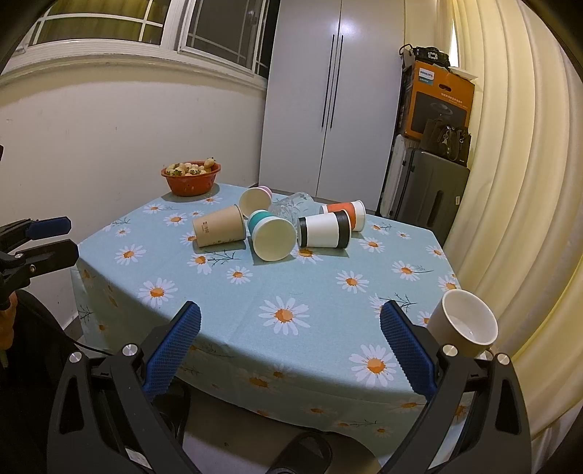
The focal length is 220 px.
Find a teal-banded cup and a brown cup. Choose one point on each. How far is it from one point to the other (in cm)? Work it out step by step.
Teal-banded cup: pixel (272, 234), depth: about 35.8 cm
Brown cup: pixel (223, 226), depth: about 37.5 cm
Offset in the image plane: about 8.8 cm
Depth offset = 37.5 - 35.8 = 1.7 cm
Straight-line distance = sqrt(offset in the image plane^2 + depth offset^2) = sqrt(8.8^2 + 1.7^2) = 9.0 cm
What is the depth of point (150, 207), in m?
0.516
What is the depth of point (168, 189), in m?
0.926
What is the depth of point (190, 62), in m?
0.695
